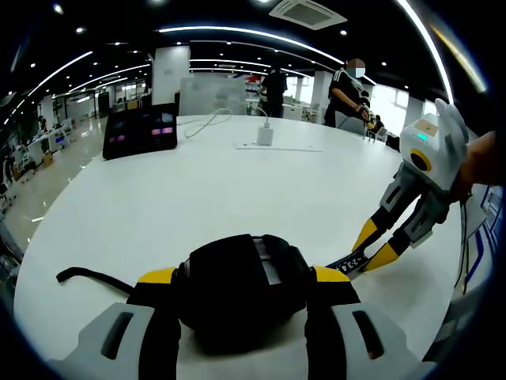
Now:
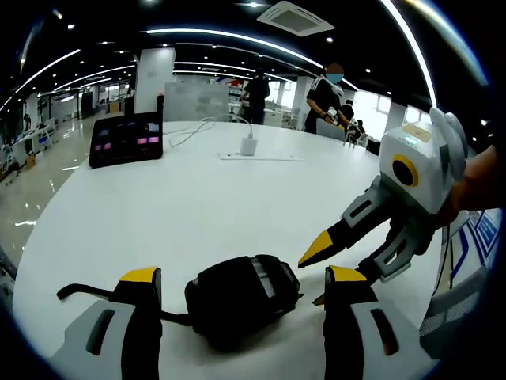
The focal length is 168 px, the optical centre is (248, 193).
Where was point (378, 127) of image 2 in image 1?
[396, 122]
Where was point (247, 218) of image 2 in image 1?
[260, 205]
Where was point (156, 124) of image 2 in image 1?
[170, 115]
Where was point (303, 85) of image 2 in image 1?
[321, 80]
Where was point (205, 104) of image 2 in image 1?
[222, 100]
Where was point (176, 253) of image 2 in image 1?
[182, 238]
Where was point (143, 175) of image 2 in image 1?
[156, 164]
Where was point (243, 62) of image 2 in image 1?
[259, 58]
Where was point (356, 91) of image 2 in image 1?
[374, 85]
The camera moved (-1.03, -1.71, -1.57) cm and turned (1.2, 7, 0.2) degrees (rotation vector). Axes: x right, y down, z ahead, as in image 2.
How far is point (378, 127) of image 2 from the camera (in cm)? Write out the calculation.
Same point in image 1: (396, 122)
Lens distortion: too large to triangulate
Estimated depth ~ 381.3 cm
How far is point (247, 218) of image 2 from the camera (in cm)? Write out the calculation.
Same point in image 1: (260, 205)
Lens distortion: small
Corrected for the turn = (260, 205) rotated by (-1.2, -7, -0.2) degrees = (239, 209)
Parallax in y = 209 - 218 = -9 px, too small to triangulate
Estimated depth ~ 26.3 cm
